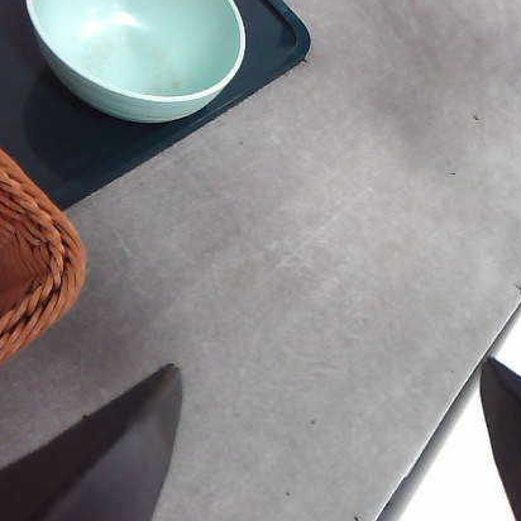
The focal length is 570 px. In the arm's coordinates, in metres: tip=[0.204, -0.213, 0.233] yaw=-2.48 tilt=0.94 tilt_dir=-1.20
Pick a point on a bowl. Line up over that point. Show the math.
Bowl: pixel (134, 23)
Going straight down, the gripper lands at: (183, 494)
Gap right in the image ≈ -0.074 m
Gap up in the image ≈ 0.288 m
Image right, in the arm's axes = (cos(yaw), sin(yaw)) = (cos(-2.48), sin(-2.48)) = (-0.789, -0.614)
Image up, in the arm's axes = (-sin(yaw), cos(yaw)) = (0.614, -0.789)
Move = gap right · image right + gap up · image up = -0.074 · (-0.789, -0.614) + 0.288 · (0.614, -0.789) = (0.235, -0.182) m
New position = tip + move = (0.204, -0.213) + (0.235, -0.182) = (0.439, -0.395) m
Distance to move = √(0.235² + (-0.182)²) = 0.297 m
Lined up already (within 0.02 m)? 0.297 ≥ 0.02, so no
